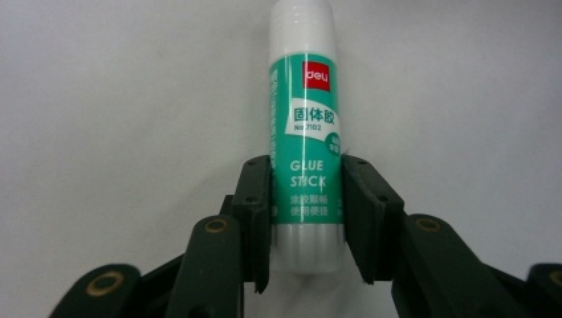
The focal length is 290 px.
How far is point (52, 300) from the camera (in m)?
0.103
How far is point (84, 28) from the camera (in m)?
0.129
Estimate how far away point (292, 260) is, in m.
0.076
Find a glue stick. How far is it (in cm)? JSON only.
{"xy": [306, 207], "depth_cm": 7.6}
